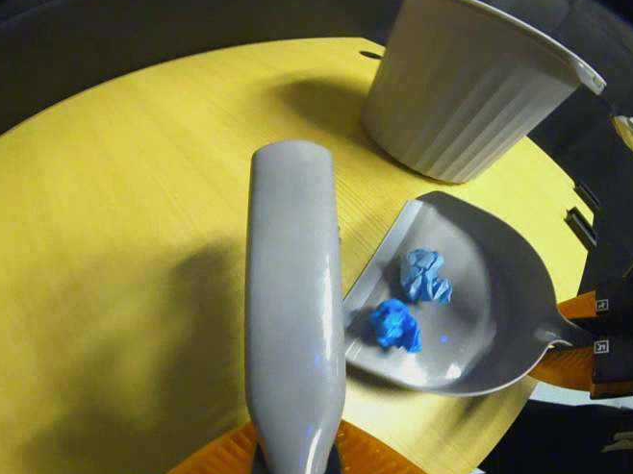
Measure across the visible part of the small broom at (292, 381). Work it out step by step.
Physical size ≈ 3.2 cm
Endpoints: (246, 381), (343, 381)
Size in the image = 343 - 246 = 97 px
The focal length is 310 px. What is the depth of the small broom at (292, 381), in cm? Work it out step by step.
Depth = focal length · physical size / size in the image = 310 · 3.2 / 97 = 10.2 cm
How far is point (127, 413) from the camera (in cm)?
17.4
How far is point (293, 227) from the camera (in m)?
0.106
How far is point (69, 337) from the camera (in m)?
0.183
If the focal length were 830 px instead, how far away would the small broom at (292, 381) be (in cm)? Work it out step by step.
Depth = focal length · physical size / size in the image = 830 · 3.2 / 97 = 27.4 cm
